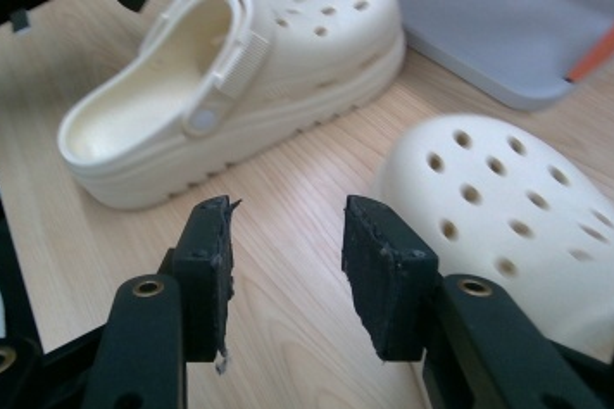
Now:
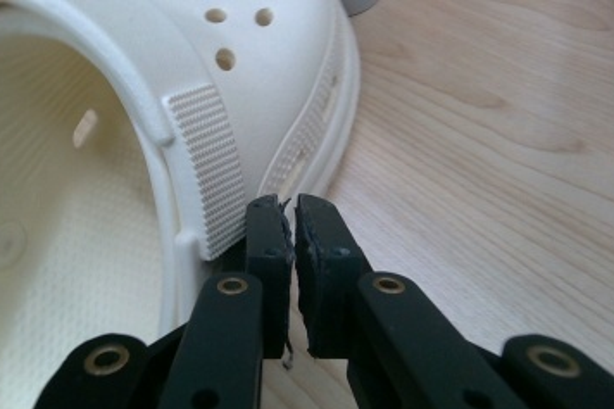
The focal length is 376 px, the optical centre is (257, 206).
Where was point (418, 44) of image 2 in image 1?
[589, 140]
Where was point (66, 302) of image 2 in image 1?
[310, 273]
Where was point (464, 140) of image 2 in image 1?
out of view
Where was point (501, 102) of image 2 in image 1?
out of view
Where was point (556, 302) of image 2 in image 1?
out of view
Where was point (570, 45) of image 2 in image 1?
out of view
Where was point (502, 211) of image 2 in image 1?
out of view
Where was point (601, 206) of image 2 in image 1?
out of view
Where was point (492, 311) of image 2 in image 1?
out of view
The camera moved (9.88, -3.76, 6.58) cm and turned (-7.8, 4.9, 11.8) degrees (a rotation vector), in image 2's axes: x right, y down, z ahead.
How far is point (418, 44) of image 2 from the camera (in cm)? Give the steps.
Match in image 1: (589, 140)
Lens distortion: small
Without the rotation = (589, 140) rotated by (7.8, -4.9, -11.8) degrees = (524, 29)
Parallax in x = 524 − 418 = 106 px
Pixels from centre = 524 − 257 = 267 px
Depth = (focal length × move right − pixels from centre × move ahead) / parallax = (376 × 9.88 − 267 × 6.58) / 106 = (3714.88 − 1756.86) / 106 = 1958.02 / 106 = 18.5 cm
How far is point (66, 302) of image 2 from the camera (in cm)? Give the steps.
Match in image 1: (310, 273)
Lens distortion: small
Without the rotation = (310, 273) rotated by (7.8, -4.9, -11.8) degrees = (284, 212)
Parallax in x = 284 − 66 = 218 px
Pixels from centre = 284 − 257 = 27 px
Depth = (focal length × move right − pixels from centre × move ahead) / parallax = (376 × 9.88 − 27 × 6.58) / 218 = (3714.88 − 177.66) / 218 = 3537.22 / 218 = 16.2 cm
